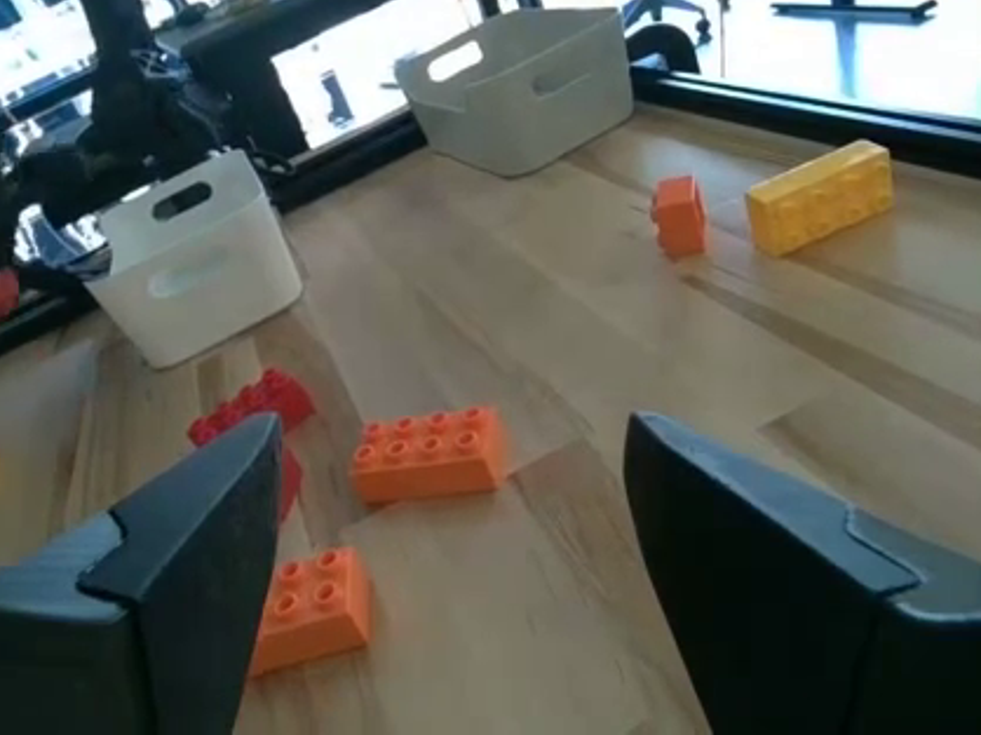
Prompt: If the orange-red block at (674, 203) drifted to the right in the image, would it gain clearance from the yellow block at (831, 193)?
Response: No.

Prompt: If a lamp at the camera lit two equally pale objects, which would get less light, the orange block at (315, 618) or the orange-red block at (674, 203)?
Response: The orange-red block.

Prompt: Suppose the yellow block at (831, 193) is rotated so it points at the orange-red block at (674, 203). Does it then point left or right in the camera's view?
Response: Left.

